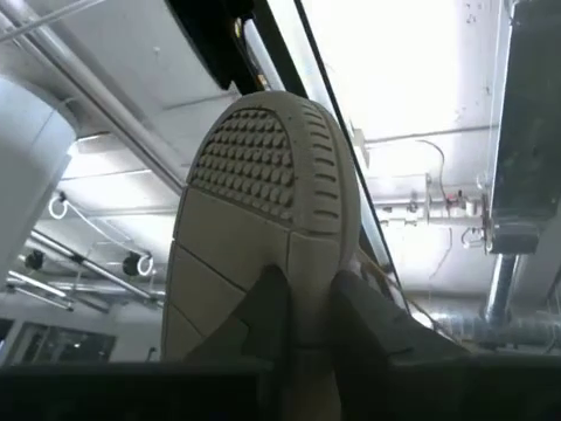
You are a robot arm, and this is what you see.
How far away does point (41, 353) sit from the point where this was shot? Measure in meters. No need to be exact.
About 4.03 m
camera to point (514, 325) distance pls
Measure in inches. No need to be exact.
About 131 in
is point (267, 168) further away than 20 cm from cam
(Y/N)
N
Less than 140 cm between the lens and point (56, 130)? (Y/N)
N
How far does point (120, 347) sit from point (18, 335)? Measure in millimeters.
About 1188 mm
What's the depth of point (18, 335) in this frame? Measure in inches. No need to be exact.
About 159 in
